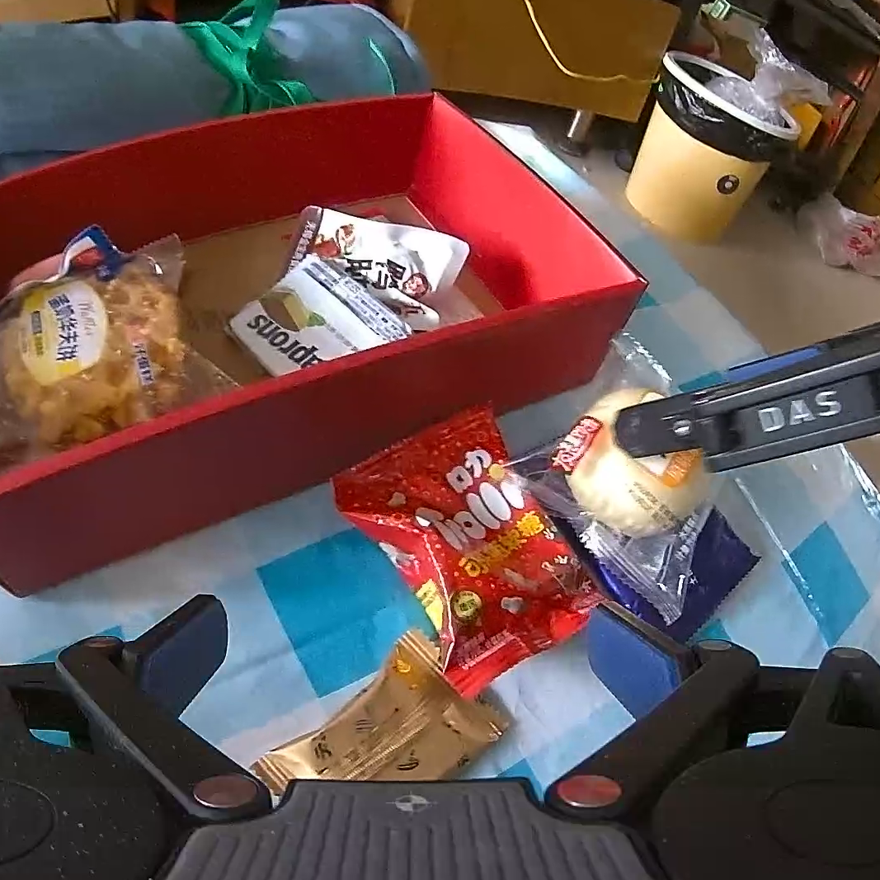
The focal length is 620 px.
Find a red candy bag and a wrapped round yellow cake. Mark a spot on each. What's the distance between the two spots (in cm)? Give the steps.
Red candy bag: at (479, 536), depth ≈ 22.5 cm
Wrapped round yellow cake: at (635, 478), depth ≈ 20.7 cm
Gap in the image plane ≈ 5.8 cm
Depth gap = 22.5 − 20.7 = 1.8 cm
Straight-line distance = √(gap in the image plane² + depth gap²) = √(5.8² + 1.8²) = 6.1 cm
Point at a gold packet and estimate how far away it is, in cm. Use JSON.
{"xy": [388, 726], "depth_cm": 19.0}
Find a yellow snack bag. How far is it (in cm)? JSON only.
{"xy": [82, 346], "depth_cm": 19.2}
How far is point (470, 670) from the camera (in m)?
0.197
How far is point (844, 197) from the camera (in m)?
1.134
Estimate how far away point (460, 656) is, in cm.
19.8
